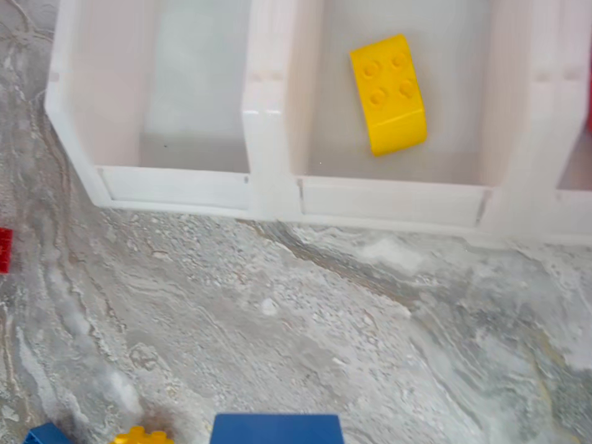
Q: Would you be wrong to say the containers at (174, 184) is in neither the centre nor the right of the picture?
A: No
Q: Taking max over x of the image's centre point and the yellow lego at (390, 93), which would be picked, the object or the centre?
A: The object
